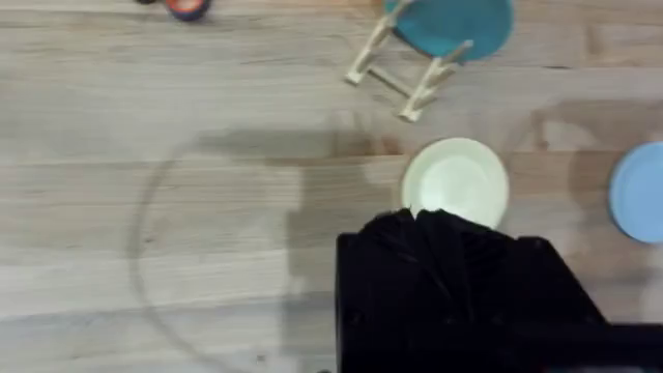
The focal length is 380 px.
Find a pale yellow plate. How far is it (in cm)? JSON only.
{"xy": [455, 183], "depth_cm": 39.7}
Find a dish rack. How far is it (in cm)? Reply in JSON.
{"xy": [423, 95], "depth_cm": 37.7}
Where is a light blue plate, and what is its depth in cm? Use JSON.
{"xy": [640, 194], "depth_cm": 42.2}
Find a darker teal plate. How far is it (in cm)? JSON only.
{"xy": [454, 24], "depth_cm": 33.2}
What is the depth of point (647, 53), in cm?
41.8
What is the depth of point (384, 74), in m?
0.376
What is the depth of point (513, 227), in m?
0.410
